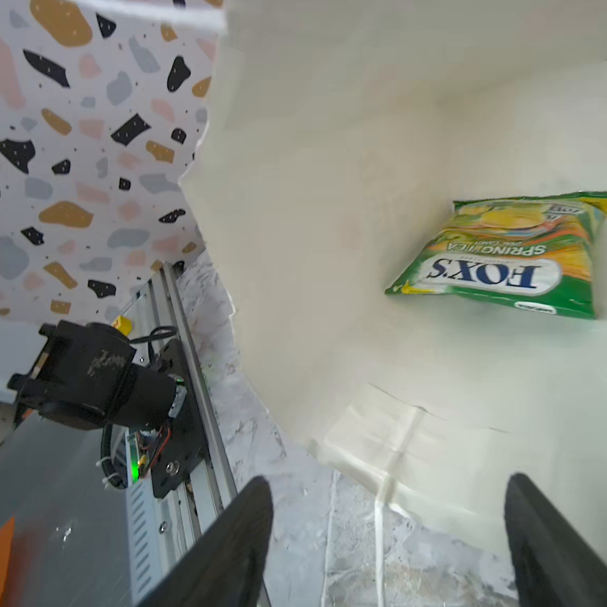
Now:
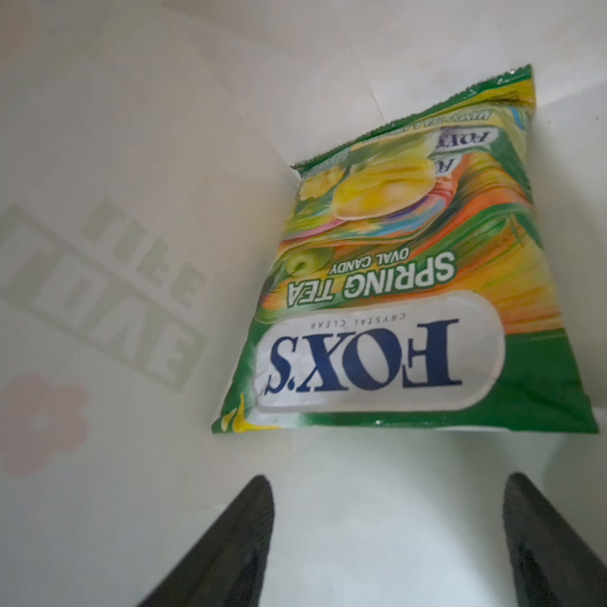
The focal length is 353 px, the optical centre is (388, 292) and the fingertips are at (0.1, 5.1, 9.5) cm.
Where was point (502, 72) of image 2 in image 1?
[594, 190]
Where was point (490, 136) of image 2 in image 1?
[579, 211]
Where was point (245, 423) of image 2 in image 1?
[410, 288]
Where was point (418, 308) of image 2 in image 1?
[521, 261]
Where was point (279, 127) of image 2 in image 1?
[459, 177]
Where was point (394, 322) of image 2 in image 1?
[507, 263]
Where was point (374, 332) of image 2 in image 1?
[496, 264]
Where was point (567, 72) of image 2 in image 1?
out of view
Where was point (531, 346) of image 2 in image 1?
[573, 282]
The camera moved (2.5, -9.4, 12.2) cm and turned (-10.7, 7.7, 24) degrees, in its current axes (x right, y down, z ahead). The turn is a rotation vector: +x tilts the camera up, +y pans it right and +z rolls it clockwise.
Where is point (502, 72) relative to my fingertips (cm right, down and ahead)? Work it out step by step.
Same point in image 1: (594, 190)
Lens distortion: small, but non-square pixels can throw off triangulation
Depth by eye ≈ 16.9 cm
Right of the camera ≈ 5.4 cm
Down from the camera ≈ -9.9 cm
Offset = (right, down, depth) − fingertips = (5.4, -9.9, 16.9) − (0.1, 5.1, 9.5) = (5.3, -15.0, 7.4) cm
Would the fingertips close on that exact spot? no
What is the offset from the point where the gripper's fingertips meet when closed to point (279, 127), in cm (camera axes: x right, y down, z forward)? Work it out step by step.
Same point in image 1: (459, 177)
Lens distortion: small, but non-square pixels can throw off triangulation
Depth by eye ≈ 20.4 cm
Right of the camera ≈ -6.3 cm
Down from the camera ≈ -8.9 cm
Offset = (right, down, depth) − fingertips = (-6.3, -8.9, 20.4) − (0.1, 5.1, 9.5) = (-6.4, -14.0, 10.9) cm
Would the fingertips close on that exact spot? no
